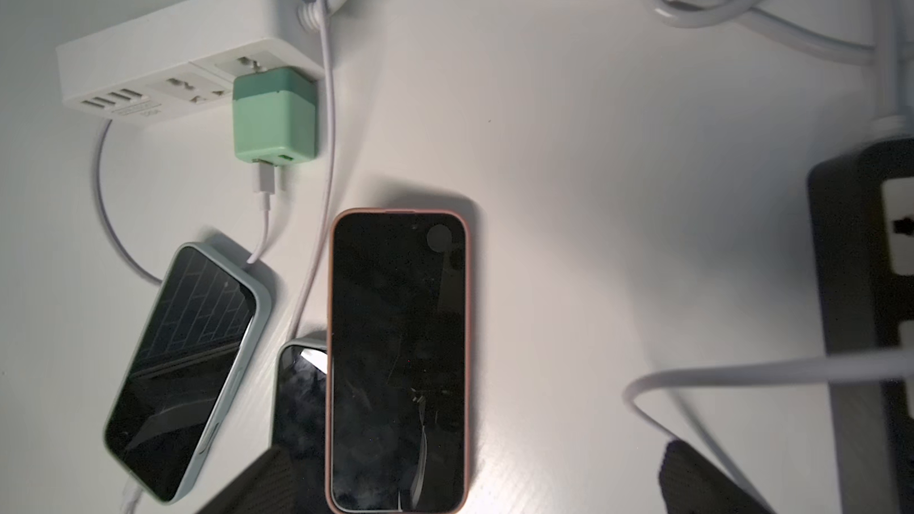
* **Euclidean distance to the power strip @ (152,70) from fingertips:** 25.1 cm
* **the phone @ (399,257) offset from gripper (L/R):** Left 3.5 cm
* **the green charger horizontal offset from tool tip:** Left 10.6 cm
* **EE vertical move in image to aim at the green charger:** Up
* **remaining fingertip advance to the green charger:** 16.1 cm
